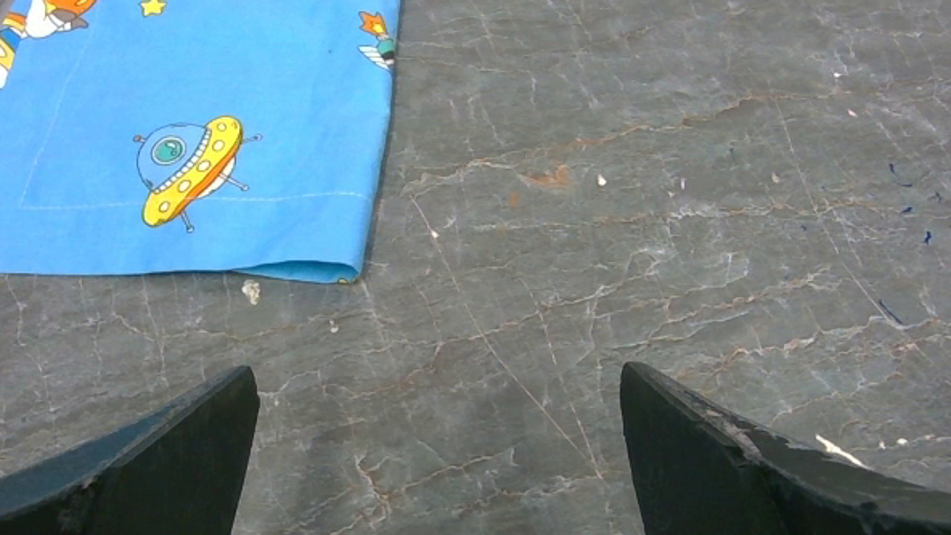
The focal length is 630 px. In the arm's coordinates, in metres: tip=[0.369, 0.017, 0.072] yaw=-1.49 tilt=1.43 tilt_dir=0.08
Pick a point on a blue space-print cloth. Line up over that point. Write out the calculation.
Blue space-print cloth: at (198, 74)
Where the gripper would land: (439, 454)
Gap right in the image ≈ -0.103 m
Gap up in the image ≈ 0.162 m
Image right, in the arm's axes = (cos(yaw), sin(yaw)) = (cos(-1.49), sin(-1.49)) = (0.081, -0.997)
Image up, in the arm's axes = (-sin(yaw), cos(yaw)) = (0.997, 0.081)
Move = gap right × image right + gap up × image up = -0.103 × (0.081, -0.997) + 0.162 × (0.997, 0.081) = (0.153, 0.116) m
Goal = tip + move = (0.369, 0.017) + (0.153, 0.116) = (0.522, 0.133) m
Length of the move = √(0.153² + 0.116²) = 0.192 m
Lined up before moving (within 0.02 m)? 0.192 ≥ 0.02, so no
